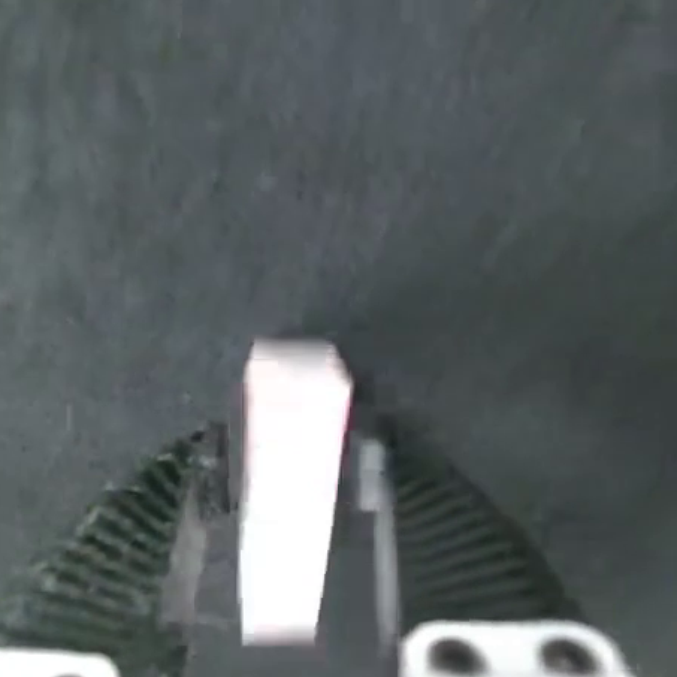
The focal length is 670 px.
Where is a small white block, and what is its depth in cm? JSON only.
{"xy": [295, 516], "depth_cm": 12.9}
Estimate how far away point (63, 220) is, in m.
0.123
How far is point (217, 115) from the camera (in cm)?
11.4
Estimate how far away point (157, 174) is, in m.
0.119
